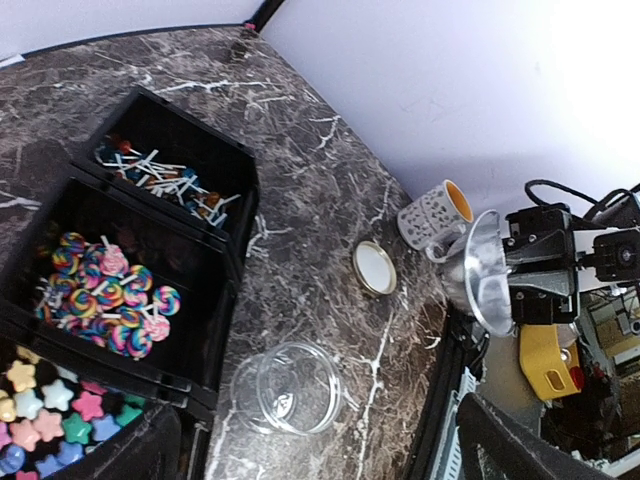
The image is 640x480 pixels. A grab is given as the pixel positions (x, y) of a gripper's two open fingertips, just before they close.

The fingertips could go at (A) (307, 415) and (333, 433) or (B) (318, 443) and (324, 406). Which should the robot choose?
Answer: A

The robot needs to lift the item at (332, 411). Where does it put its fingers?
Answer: [[311, 407], [344, 393]]

